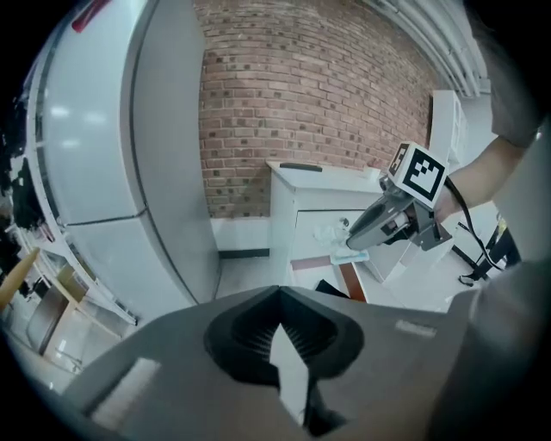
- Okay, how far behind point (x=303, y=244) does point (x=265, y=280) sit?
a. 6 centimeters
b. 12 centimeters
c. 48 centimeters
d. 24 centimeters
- c.
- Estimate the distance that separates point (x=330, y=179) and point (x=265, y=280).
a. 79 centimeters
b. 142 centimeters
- a.
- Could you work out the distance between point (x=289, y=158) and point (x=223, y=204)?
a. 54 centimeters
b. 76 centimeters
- a.
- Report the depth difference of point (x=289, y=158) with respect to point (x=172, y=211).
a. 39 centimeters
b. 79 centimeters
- a.
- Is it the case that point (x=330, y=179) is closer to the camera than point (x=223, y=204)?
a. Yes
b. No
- a.
